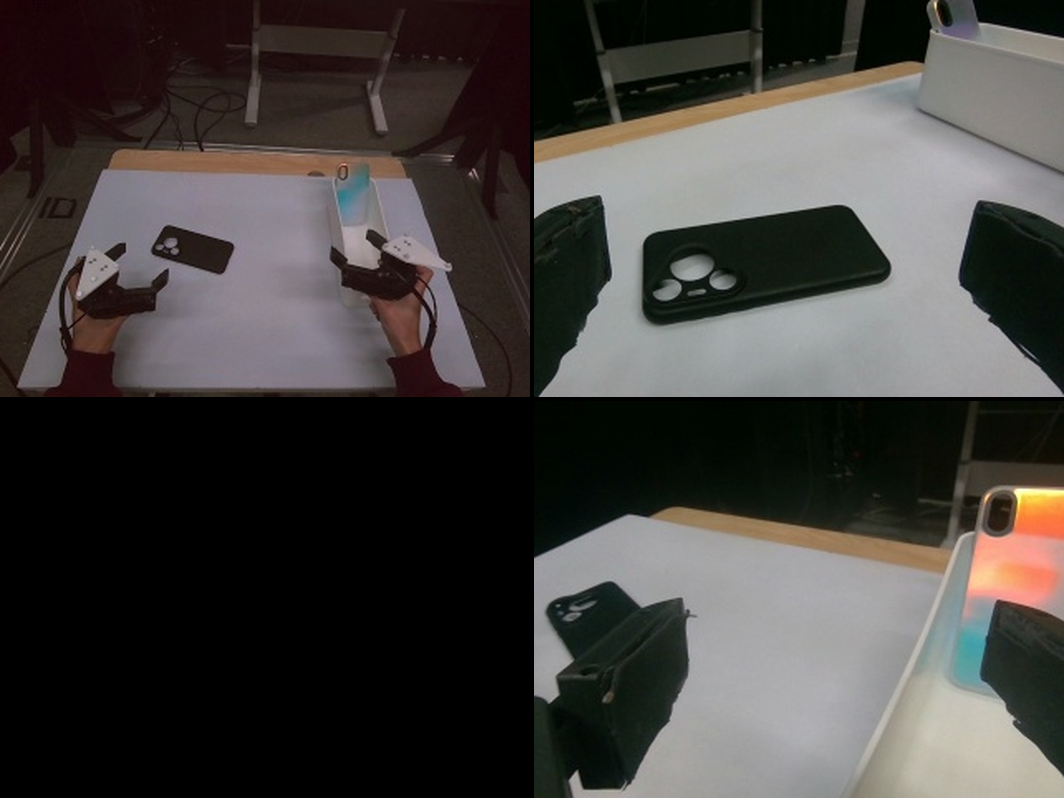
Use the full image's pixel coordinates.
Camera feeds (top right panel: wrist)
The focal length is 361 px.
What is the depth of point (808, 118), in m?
0.45
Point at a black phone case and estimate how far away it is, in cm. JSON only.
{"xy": [761, 255], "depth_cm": 24.8}
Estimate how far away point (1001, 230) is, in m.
0.08
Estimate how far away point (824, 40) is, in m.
2.58
